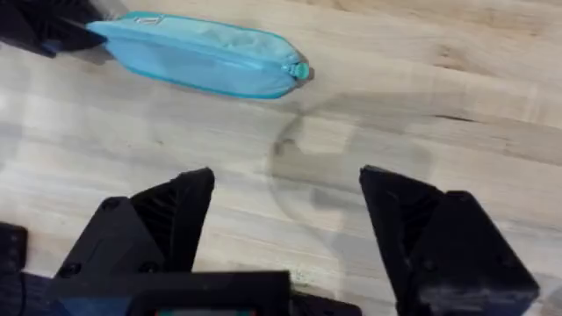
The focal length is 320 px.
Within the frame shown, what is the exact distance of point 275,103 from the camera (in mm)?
420

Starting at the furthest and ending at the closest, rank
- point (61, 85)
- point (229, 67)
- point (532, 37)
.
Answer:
point (61, 85) > point (532, 37) > point (229, 67)

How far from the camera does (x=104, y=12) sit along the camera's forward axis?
16.69 inches

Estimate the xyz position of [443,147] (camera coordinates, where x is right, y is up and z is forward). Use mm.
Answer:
(202, 8, 409)

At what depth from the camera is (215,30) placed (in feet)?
1.19

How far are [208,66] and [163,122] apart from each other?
0.432ft

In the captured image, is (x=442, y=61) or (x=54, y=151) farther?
(x=54, y=151)

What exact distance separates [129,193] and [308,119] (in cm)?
27.2

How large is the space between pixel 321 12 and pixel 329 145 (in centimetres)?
16.7

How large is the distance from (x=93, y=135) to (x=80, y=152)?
0.03m

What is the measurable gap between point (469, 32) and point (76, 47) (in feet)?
1.49

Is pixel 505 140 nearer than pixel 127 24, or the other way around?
pixel 127 24

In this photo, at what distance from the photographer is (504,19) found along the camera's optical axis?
385 millimetres

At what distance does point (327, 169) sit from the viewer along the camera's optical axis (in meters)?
0.42

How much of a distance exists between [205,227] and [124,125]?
18.0 cm

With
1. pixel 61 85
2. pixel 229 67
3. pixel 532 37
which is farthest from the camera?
pixel 61 85

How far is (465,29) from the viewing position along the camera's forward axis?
1.277ft

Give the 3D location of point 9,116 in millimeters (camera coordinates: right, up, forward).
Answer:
(-389, 53, 453)

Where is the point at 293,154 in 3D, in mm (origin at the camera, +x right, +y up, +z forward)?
(12, -1, 427)

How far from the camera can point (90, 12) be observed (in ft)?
1.17

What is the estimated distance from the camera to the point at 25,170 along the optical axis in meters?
0.46

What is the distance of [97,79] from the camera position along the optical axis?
1.430 feet

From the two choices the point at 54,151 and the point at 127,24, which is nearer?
the point at 127,24
